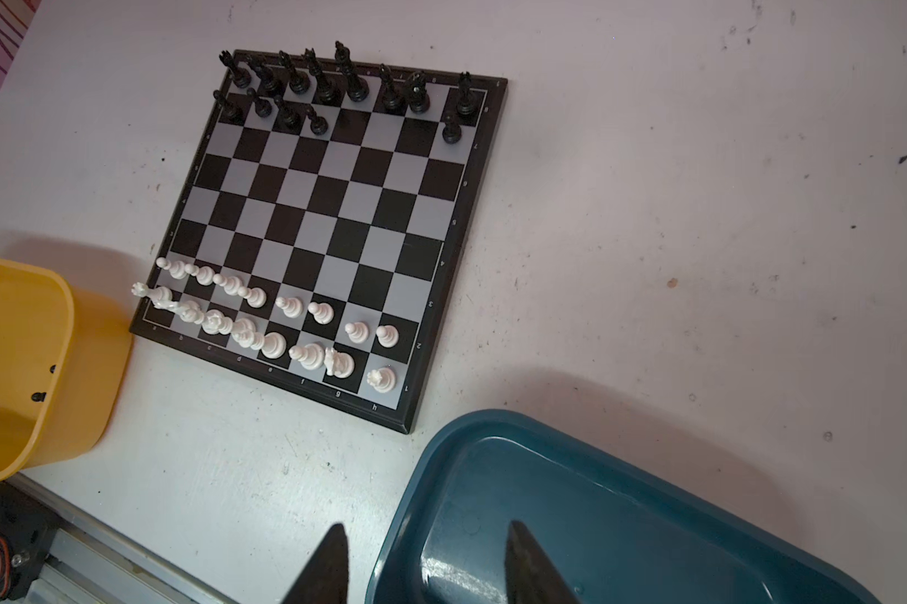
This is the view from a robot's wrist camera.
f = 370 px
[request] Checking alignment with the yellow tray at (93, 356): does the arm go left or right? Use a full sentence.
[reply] With the gripper as reference, the yellow tray at (93, 356) sits to the left.
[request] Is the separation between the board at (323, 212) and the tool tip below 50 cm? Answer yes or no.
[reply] yes
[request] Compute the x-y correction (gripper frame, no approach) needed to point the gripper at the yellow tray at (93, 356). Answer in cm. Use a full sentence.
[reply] It's 27.8 cm to the left and 7.5 cm down in the gripper's frame.
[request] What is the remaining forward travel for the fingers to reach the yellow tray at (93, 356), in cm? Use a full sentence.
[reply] Moving straight along its axis, the tool tip reaches the level of the yellow tray at (93, 356) after 21.8 cm.
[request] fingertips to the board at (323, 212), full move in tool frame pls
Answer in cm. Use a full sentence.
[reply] Move 8.1 cm to the left, 2.8 cm up and 27.2 cm forward.
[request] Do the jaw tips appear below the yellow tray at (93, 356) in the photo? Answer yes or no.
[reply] Yes.
